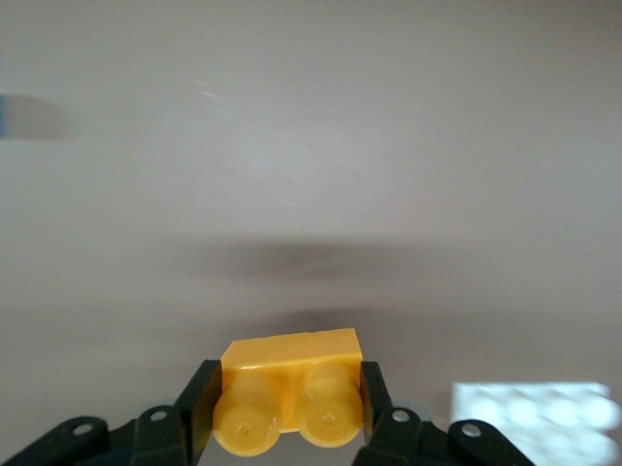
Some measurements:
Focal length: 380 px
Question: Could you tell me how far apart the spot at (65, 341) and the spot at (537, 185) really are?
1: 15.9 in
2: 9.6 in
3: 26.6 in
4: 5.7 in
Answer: 1

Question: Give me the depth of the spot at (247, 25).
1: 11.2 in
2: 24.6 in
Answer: 1

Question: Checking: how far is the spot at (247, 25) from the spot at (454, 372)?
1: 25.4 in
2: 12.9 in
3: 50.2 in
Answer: 2

